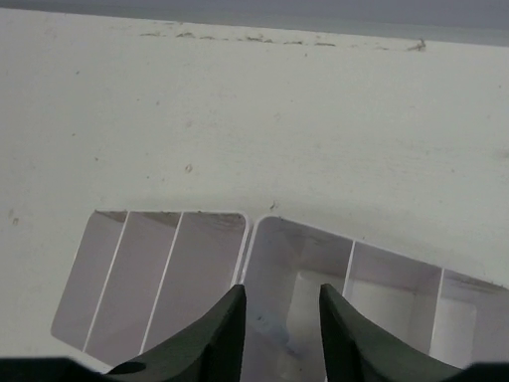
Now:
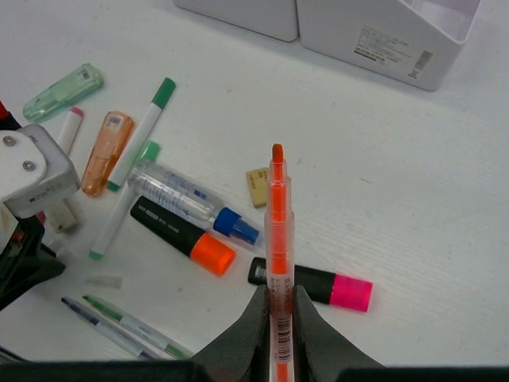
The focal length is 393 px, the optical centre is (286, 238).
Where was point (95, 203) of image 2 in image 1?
out of view
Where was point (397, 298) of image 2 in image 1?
out of view
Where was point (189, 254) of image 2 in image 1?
out of view
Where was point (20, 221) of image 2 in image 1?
moved
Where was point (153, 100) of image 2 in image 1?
out of view
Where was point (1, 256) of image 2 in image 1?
moved
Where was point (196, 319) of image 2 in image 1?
out of view
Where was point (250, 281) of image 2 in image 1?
out of view
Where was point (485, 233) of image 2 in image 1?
out of view
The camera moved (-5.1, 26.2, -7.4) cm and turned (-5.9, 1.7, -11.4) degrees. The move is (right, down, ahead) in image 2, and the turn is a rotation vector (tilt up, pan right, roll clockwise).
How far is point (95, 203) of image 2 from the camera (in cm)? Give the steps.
Same point in image 1: out of view, so can't triangulate
Estimated depth ≈ 37.2 cm
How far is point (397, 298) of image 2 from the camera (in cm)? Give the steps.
Same point in image 1: out of view, so can't triangulate
Estimated depth ≈ 33.5 cm
